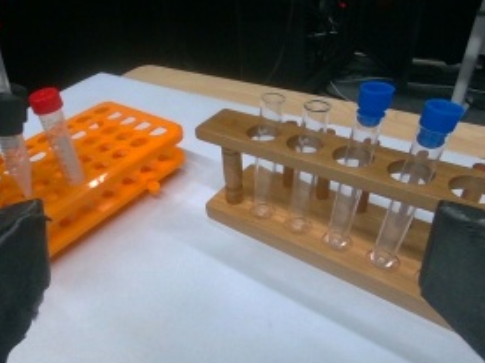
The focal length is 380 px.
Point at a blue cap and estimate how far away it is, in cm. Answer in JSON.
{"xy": [376, 92], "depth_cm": 19.0}
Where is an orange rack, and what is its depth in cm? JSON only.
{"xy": [125, 141], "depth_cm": 34.4}
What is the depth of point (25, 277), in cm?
7.5
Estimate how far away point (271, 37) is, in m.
1.512
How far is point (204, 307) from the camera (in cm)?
25.1
